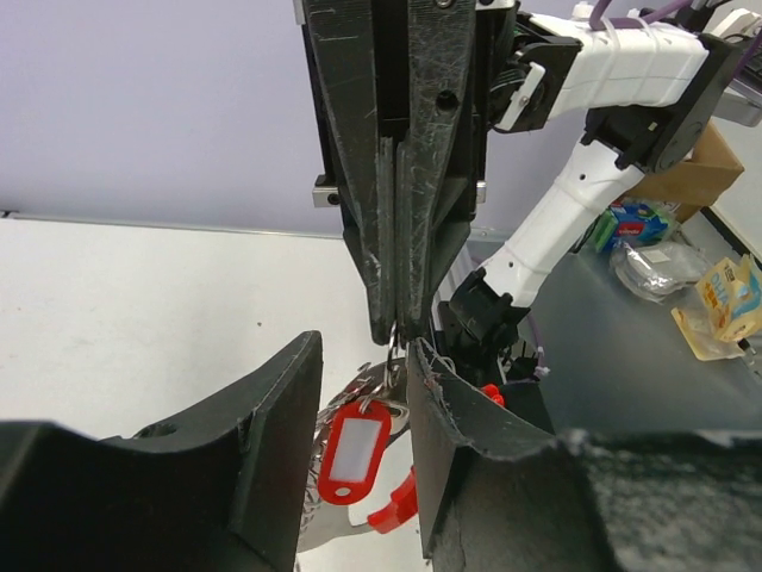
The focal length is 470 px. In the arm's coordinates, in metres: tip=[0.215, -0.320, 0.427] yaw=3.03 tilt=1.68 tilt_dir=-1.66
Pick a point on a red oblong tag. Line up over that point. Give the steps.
Red oblong tag: pixel (356, 451)
Going straight down, the gripper lands at: (355, 393)
Error right in the image ≈ 0.003 m
Error up in the image ≈ -0.011 m
Image right, in the arm's axes = (cos(yaw), sin(yaw)) = (cos(3.03), sin(3.03)) = (-0.994, 0.111)
Image up, in the arm's axes = (-sin(yaw), cos(yaw)) = (-0.111, -0.994)
Move = error right × image right + error up × image up = 0.003 × (-0.994, 0.111) + (-0.011) × (-0.111, -0.994) = (-0.002, 0.011) m
New position = tip + move = (0.215, -0.320) + (-0.002, 0.011) = (0.213, -0.309) m
Length of the move = √((-0.002)² + 0.011²) = 0.011 m
Lined up already (within 0.02 m)? 0.011 < 0.02, so yes
